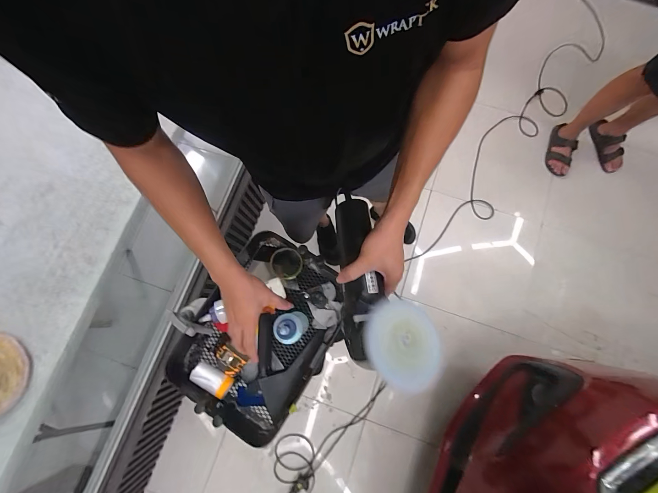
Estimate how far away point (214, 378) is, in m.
0.655
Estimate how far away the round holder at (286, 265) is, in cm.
74.7
